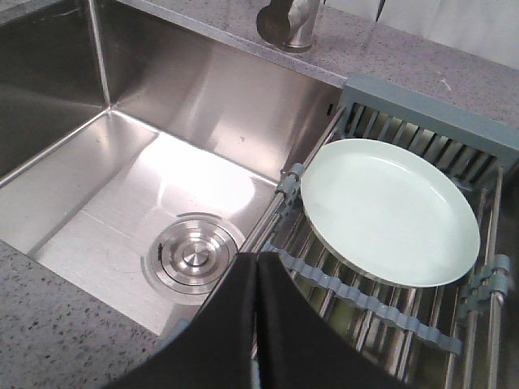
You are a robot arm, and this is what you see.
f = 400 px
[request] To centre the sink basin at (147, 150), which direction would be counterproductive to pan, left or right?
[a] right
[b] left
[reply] [a]
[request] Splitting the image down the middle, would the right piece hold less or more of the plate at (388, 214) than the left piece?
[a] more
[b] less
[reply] [a]
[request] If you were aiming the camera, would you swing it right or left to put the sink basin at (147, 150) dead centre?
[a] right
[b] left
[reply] [b]
